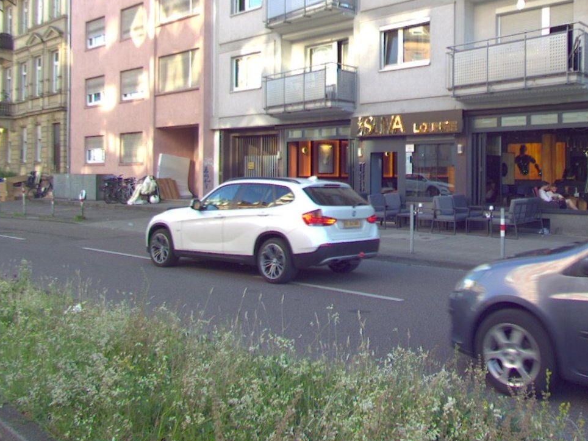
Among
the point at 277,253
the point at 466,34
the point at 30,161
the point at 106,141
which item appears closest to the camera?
the point at 277,253

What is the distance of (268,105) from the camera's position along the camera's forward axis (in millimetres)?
20448

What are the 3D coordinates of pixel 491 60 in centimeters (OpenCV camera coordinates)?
(469, -367, 1376)

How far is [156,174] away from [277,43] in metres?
8.94

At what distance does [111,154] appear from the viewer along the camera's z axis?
30571 millimetres

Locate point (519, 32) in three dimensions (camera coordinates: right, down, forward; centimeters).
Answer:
(580, -470, 1471)

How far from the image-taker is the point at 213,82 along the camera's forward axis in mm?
23891

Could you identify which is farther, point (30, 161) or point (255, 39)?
point (30, 161)

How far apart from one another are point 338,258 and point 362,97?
1070 cm

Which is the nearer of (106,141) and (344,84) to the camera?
(344,84)

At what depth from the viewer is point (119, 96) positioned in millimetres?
29953

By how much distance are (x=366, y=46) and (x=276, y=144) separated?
8441mm

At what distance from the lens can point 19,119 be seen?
1529 inches

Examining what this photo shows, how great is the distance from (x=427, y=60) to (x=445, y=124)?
78.1 inches

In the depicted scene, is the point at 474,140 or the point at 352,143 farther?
the point at 352,143

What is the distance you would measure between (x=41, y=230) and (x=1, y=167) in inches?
978

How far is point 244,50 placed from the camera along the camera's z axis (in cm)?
2230

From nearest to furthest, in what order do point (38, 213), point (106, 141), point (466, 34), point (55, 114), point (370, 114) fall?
1. point (466, 34)
2. point (370, 114)
3. point (38, 213)
4. point (106, 141)
5. point (55, 114)

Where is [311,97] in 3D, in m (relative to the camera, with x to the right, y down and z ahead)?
(0.55, -3.61, 18.30)

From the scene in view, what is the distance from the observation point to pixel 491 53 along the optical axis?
13745 mm

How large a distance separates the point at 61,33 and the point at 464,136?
1021 inches

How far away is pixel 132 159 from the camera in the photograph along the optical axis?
29483mm

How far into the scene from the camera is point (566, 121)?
13588 mm
